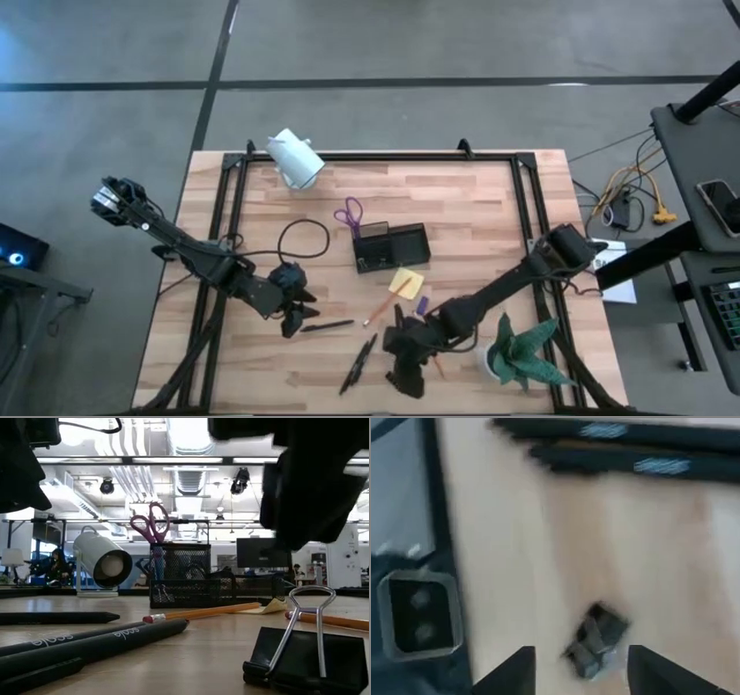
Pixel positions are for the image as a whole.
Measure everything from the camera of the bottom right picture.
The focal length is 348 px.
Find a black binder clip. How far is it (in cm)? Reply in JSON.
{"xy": [591, 640], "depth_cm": 15.7}
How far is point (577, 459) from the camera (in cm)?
16.5
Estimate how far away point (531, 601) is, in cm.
18.4
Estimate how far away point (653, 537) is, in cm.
15.3
